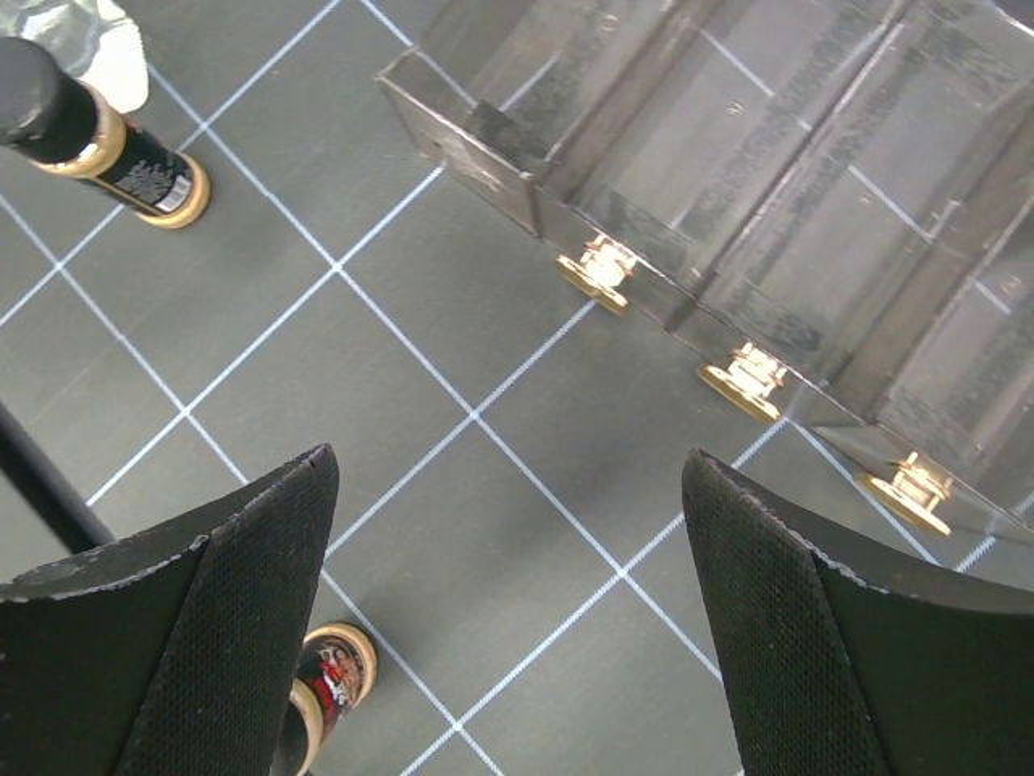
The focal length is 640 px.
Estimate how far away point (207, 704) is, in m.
0.088
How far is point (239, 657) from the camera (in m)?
0.098
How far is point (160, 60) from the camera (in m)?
0.341
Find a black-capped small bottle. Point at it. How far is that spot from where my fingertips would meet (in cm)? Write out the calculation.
Where the fingertips would meet: pixel (507, 463), depth ≈ 14.9 cm
Black-capped small bottle: pixel (55, 120), depth ≈ 23.4 cm
Ahead = object depth − fingertip depth = 23.4 − 14.9 = 8.5 cm
Right of the fingertips ≈ -17.1 cm
Down from the fingertips ≈ -11.8 cm
Distance = √(ahead² + right² + down²) = √(8.5² + (-17.1)² + (-11.8)²) = 22.4 cm
